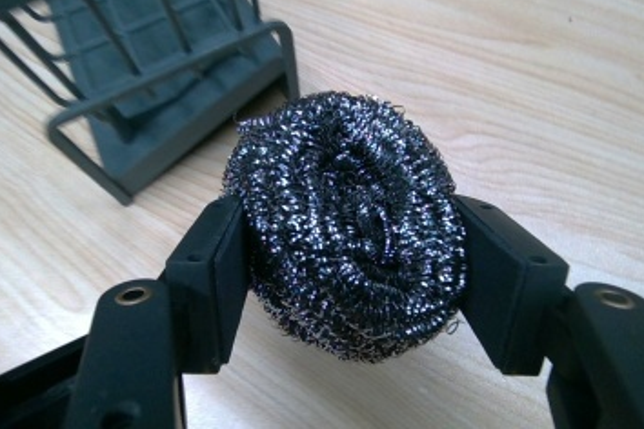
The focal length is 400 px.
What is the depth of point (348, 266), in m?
0.082
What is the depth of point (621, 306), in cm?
6.5
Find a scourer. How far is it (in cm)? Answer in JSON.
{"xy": [339, 179], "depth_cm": 9.3}
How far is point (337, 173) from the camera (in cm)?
9.4
